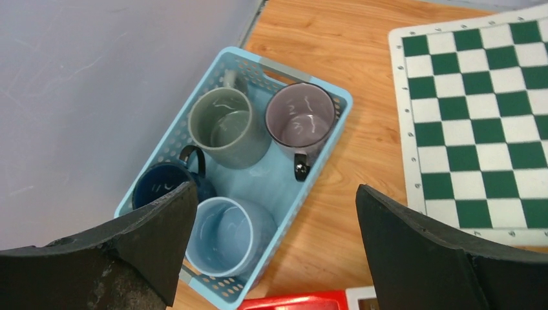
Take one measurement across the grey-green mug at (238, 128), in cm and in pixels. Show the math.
Real size ≈ 12.0 cm
Endpoints: (203, 95), (264, 154)
Size in the image = √((264 - 203)² + (154 - 95)²) = 85 px
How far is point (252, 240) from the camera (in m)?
0.313
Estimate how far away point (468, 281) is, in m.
0.062
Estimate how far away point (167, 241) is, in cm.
10.7
